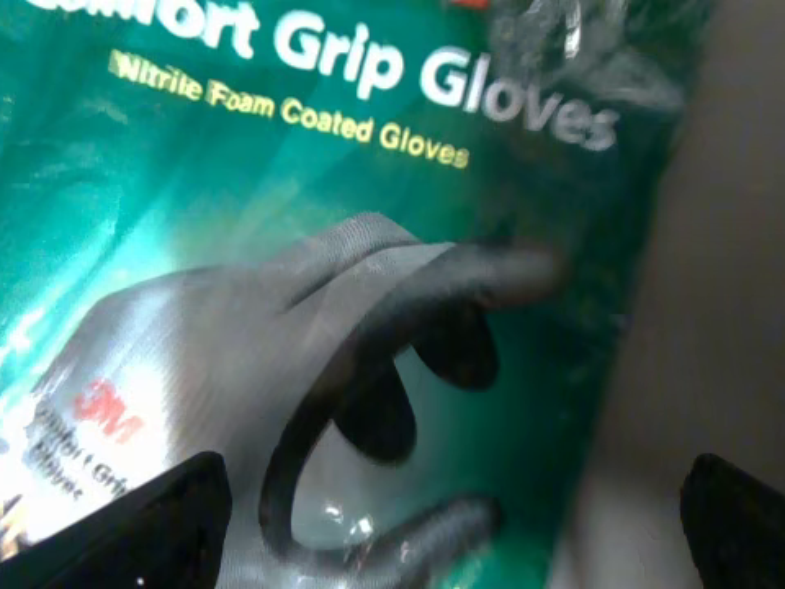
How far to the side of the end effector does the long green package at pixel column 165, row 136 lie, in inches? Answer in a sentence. I need to move sideways to line up with the long green package at pixel column 165, row 136, and the move is 2in left.
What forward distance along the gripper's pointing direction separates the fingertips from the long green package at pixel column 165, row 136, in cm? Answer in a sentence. Measured along the approach axis, the fingertips are short of the long green package at pixel column 165, row 136 by 4cm.
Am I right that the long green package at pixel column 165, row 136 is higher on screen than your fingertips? Yes.
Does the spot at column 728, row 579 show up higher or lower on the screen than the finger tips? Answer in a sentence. In the frame, the spot at column 728, row 579 appears lower than the finger tips.
